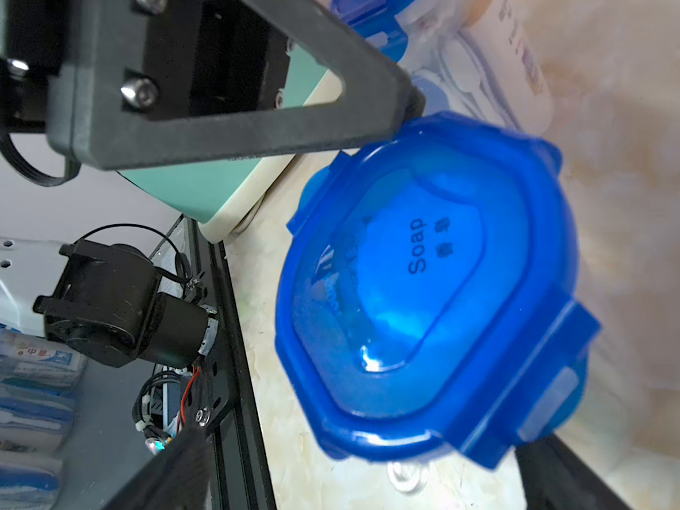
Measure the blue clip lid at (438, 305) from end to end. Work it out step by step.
True size ≈ 7.9 cm
Endpoints: (428, 461), (451, 113)
Size in pixels = √((451 − 428)² + (461 − 113)²) = 349 px
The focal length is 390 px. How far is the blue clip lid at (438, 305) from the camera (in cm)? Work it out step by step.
Depth = focal length × true size / size in pixels = 390 × 7.9 / 349 = 8.8 cm
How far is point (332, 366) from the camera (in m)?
0.096
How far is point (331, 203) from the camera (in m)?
0.120
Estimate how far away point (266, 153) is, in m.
0.102
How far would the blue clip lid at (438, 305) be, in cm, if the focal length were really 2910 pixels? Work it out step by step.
Depth = focal length × true size / size in pixels = 2910 × 7.9 / 349 = 65.9 cm
